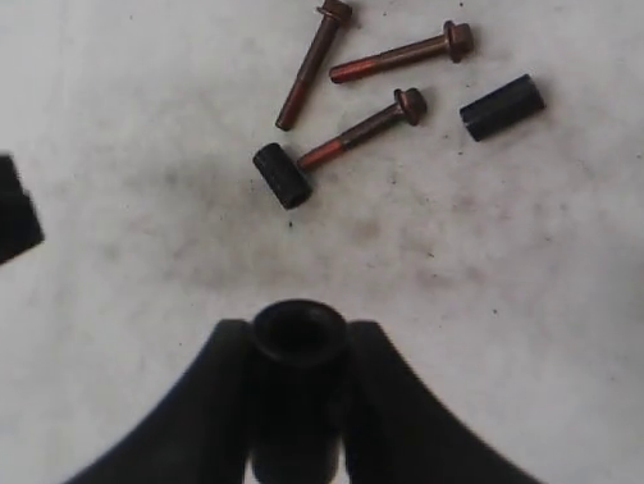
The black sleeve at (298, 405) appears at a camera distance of 0.11 m.
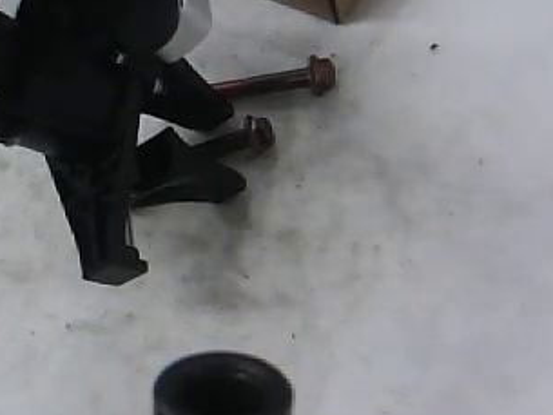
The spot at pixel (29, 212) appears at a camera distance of 0.48 m.
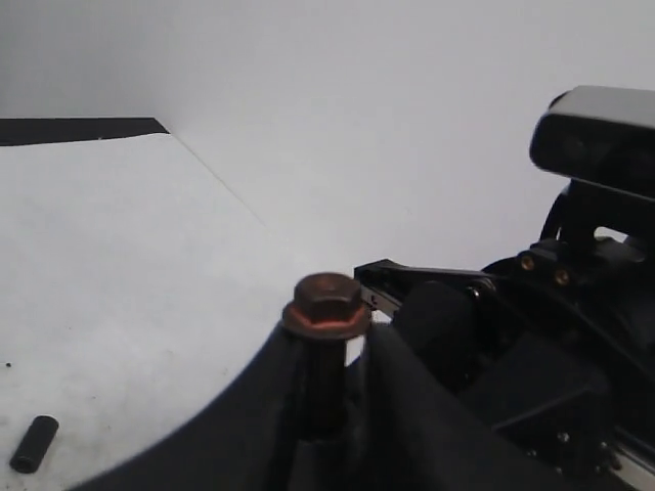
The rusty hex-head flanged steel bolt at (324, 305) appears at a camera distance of 0.10 m.
